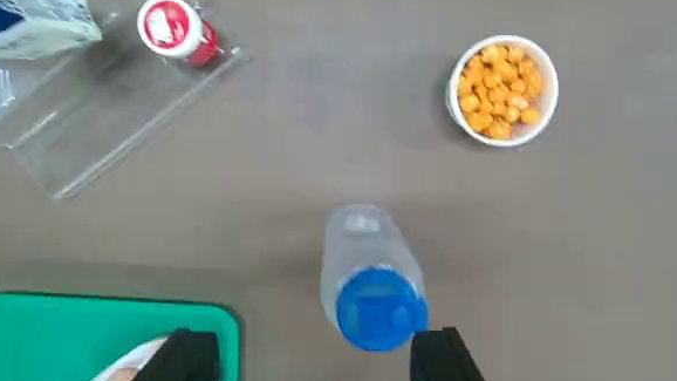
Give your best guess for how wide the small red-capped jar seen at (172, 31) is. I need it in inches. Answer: About 2.1 in.
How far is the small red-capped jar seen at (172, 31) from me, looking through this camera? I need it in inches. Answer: About 16.8 in.
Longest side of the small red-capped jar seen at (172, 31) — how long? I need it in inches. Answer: About 3.2 in.
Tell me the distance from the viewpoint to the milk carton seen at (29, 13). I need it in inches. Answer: About 14.0 in.
